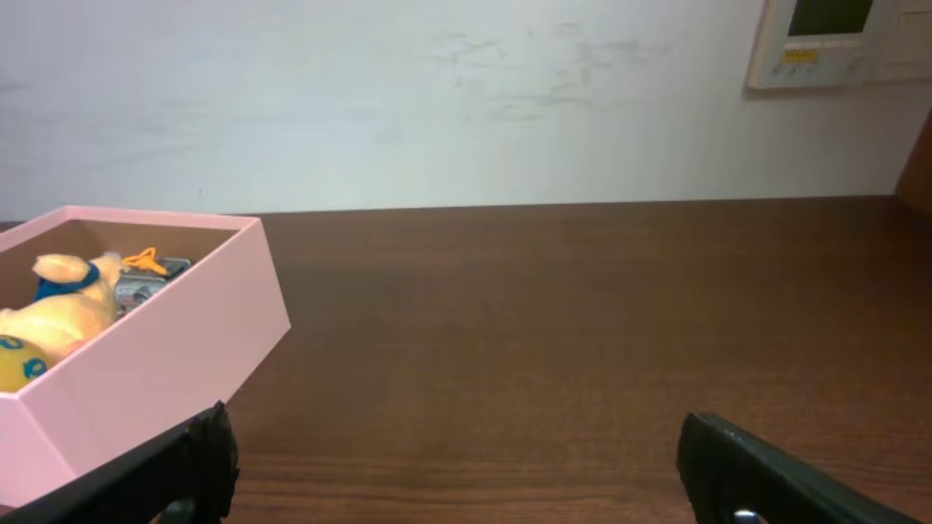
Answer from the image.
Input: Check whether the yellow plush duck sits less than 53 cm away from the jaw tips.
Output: yes
